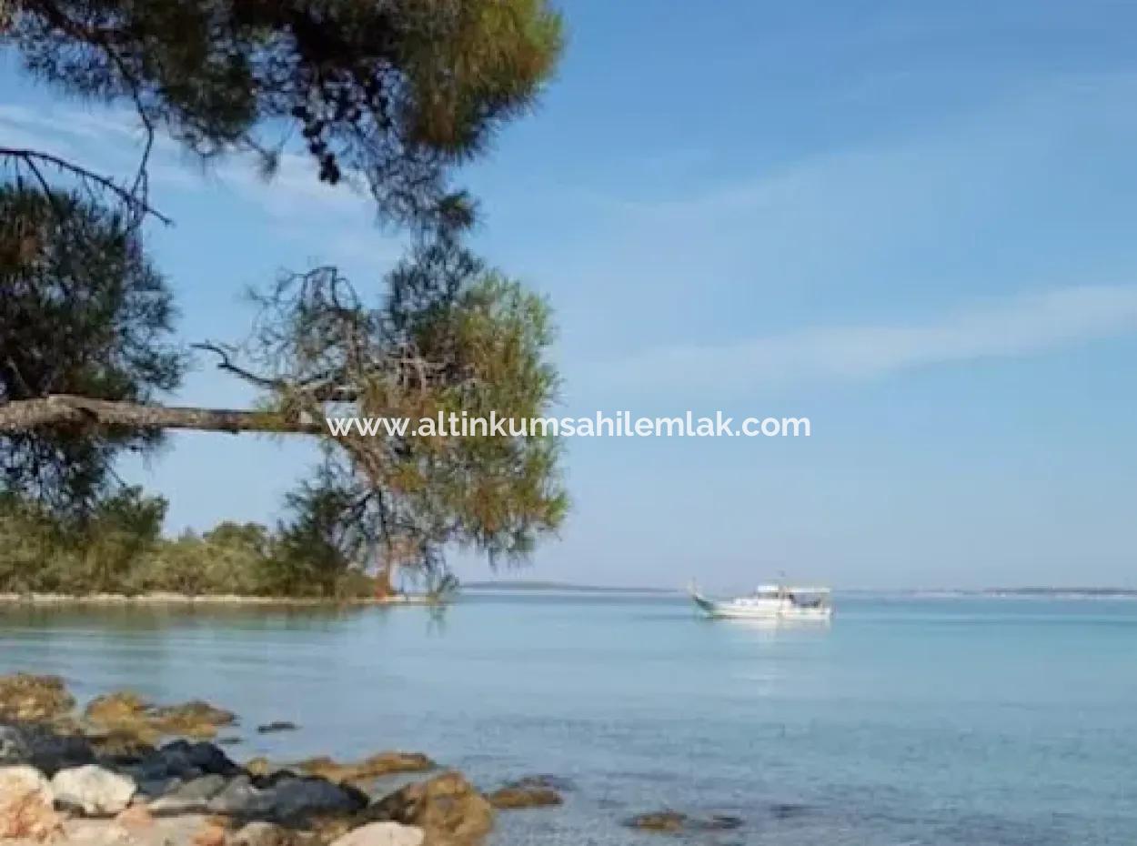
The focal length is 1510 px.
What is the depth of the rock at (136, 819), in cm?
945.3
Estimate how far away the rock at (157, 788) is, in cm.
1190.6
